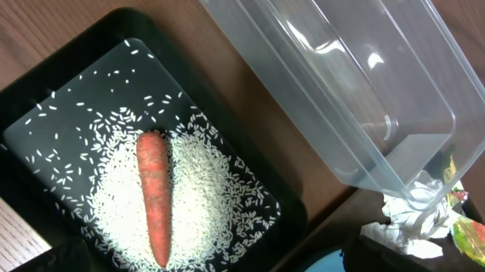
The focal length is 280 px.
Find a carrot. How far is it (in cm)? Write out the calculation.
Location: (151, 147)
Endpoints: (150, 133), (160, 265)
Apparent size = √((160 - 150)² + (265 - 133)²) = 132 px
True size ≈ 12.7 cm
Distance from the camera = focal length × true size / apparent size = 280 × 12.7 / 132 = 26.9 cm
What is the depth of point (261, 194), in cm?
30.4
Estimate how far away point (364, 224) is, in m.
0.334
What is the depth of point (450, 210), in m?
0.323
